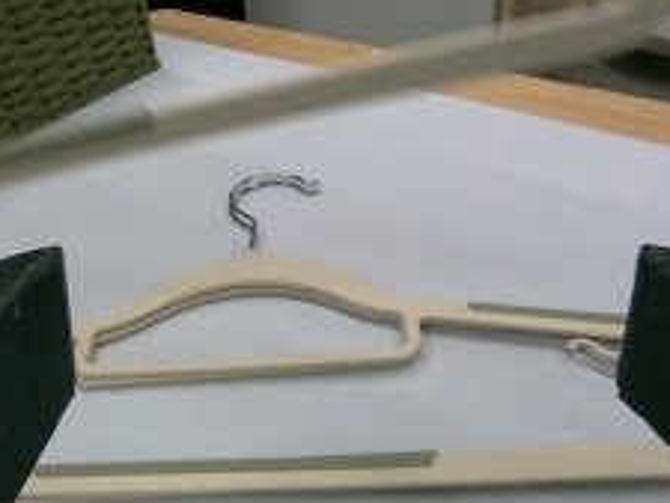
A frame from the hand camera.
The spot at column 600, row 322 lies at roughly 28.4 cm from the camera.
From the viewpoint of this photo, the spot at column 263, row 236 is 35.2 cm away.
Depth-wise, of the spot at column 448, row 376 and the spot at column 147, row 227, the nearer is the spot at column 448, row 376.
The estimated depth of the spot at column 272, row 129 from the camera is 44.7 cm.
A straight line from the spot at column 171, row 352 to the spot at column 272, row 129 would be 20.7 cm long.
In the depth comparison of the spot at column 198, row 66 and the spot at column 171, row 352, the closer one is the spot at column 171, row 352.
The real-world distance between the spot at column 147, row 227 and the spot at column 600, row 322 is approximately 23.9 cm.
